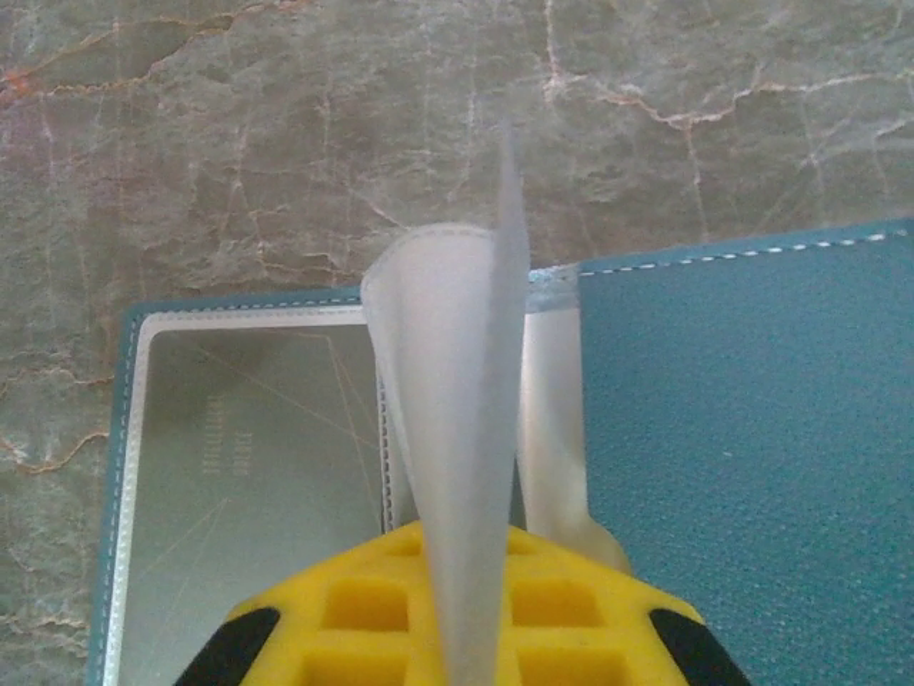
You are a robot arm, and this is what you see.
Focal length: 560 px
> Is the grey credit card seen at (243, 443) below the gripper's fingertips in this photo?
No.
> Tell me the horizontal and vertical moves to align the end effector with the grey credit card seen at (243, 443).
0.046m left, 0.001m up.
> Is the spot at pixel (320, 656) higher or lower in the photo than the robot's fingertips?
Lower.
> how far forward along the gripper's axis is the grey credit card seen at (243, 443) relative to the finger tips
Roughly 0.027m.
